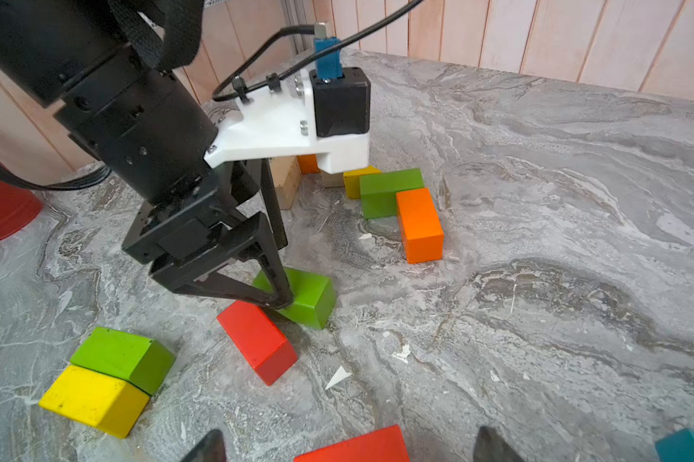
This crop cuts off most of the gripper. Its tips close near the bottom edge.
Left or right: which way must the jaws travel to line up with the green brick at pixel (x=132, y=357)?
Left.

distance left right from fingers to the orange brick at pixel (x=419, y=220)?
Right 5.4 centimeters.

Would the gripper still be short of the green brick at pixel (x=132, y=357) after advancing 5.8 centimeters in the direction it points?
Yes.

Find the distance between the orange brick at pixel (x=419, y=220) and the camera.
Approx. 26.7 centimeters.

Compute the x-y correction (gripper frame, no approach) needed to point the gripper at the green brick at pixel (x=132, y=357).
Left 15.8 centimeters, then down 6.8 centimeters.

